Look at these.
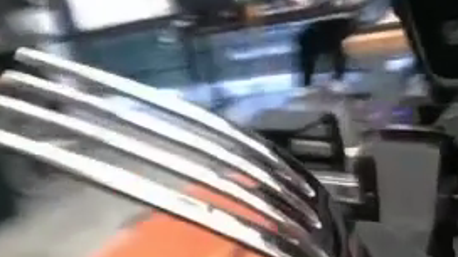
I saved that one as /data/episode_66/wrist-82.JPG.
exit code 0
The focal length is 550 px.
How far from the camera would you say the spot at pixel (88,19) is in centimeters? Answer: It's about 450.3 centimetres away.
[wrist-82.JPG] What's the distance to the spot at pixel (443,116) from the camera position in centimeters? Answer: It's about 17.9 centimetres away.
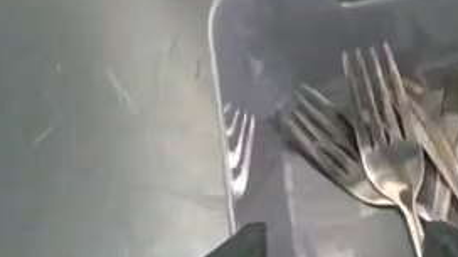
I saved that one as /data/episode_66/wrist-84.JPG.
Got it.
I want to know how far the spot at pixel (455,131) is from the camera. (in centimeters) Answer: 20.8 centimetres from the camera.
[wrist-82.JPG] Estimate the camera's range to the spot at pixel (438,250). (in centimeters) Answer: About 15.3 centimetres from the camera.
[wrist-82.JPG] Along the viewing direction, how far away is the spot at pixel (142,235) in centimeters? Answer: 51.6 centimetres or so.
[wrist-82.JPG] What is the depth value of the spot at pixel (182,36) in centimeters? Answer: About 428.0 centimetres from the camera.
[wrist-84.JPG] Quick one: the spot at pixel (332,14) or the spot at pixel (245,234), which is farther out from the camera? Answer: The spot at pixel (332,14) is the more distant one.
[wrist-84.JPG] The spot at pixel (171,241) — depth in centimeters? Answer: Somewhere near 23.3 centimetres.
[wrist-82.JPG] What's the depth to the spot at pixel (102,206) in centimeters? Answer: Somewhere near 318.6 centimetres.
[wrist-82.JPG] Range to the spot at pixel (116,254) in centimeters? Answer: That's 48.4 centimetres.
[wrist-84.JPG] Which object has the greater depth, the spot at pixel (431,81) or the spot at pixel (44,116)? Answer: The spot at pixel (44,116), it's more distant.
